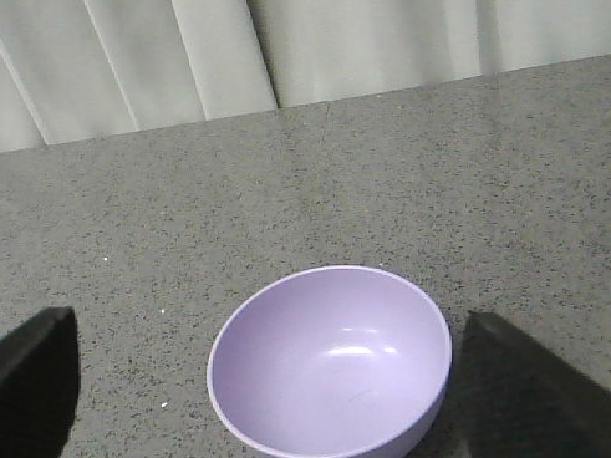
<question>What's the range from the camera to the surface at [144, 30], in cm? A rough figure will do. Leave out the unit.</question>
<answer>71</answer>
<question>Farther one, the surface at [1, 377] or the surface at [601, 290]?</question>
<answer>surface at [601, 290]</answer>
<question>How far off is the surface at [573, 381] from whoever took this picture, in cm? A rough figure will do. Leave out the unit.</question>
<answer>10</answer>
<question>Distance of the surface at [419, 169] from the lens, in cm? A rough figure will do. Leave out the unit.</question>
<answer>57</answer>
